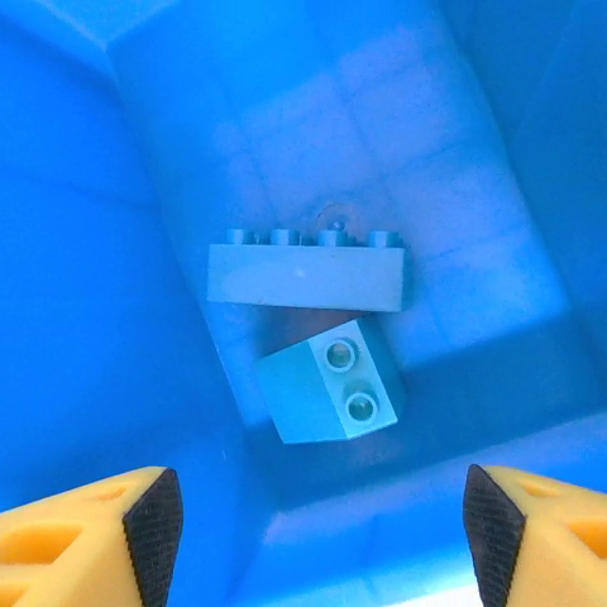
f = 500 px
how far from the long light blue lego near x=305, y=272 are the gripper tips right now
The fingertips are 0.074 m from the long light blue lego near x=305, y=272.

